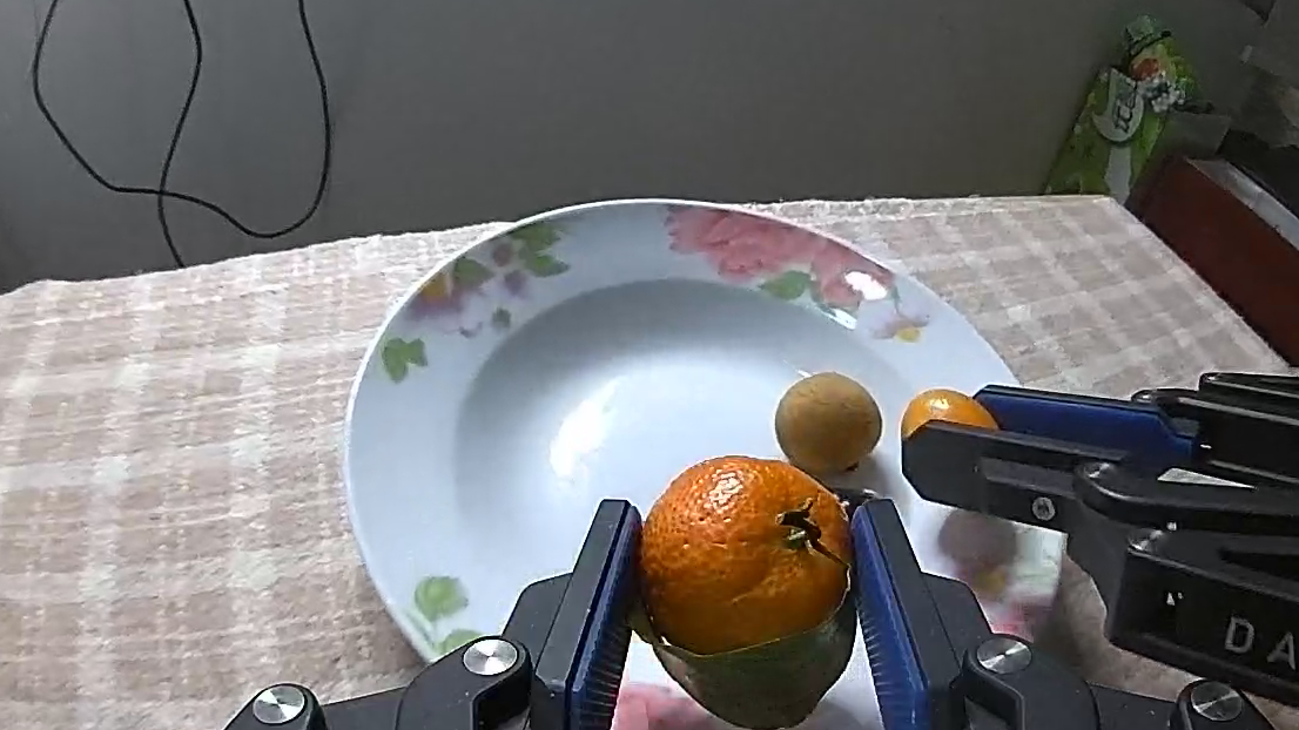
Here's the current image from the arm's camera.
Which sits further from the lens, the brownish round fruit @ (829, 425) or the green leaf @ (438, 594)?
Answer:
brownish round fruit
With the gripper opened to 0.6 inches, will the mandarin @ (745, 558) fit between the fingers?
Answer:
No
